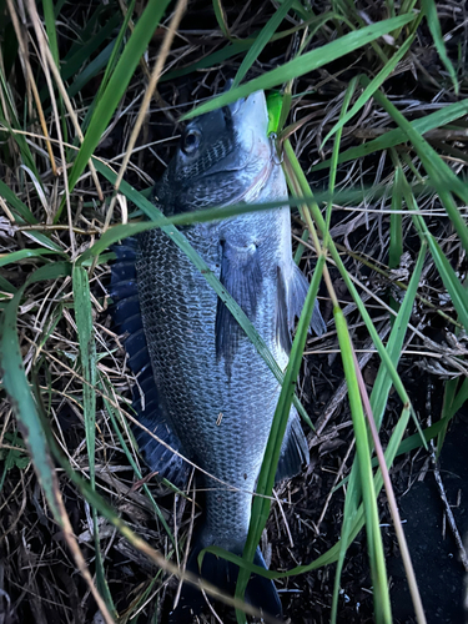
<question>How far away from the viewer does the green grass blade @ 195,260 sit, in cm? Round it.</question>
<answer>approx. 35 cm</answer>
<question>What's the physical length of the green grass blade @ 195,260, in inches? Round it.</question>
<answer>approx. 9 in</answer>
